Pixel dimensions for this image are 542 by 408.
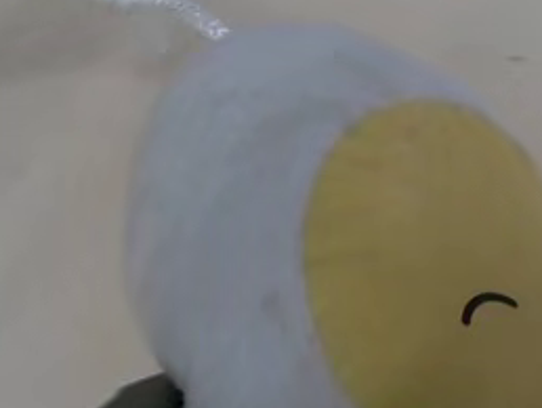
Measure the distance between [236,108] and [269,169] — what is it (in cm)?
1.1

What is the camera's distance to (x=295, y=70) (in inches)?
3.82

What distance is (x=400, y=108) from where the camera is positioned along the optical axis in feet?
0.297

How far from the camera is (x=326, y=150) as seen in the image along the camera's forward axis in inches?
3.31

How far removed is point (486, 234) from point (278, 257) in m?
0.022

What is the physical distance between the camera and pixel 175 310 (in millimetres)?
85

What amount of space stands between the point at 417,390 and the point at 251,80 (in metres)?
0.042

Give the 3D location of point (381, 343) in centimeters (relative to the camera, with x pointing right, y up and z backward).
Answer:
(1.0, -1.3, -7.3)

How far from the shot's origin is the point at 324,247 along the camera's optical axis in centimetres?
7.8

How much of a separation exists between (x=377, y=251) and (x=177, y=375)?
0.024 m

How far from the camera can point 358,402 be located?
6.9cm

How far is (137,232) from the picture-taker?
0.096m

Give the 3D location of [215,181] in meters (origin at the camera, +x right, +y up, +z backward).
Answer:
(-0.006, 0.002, -0.089)

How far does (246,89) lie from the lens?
0.312 ft

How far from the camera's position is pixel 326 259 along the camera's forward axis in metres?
0.077

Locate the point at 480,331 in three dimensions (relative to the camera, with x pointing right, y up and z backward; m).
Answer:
(0.020, -0.012, -0.076)
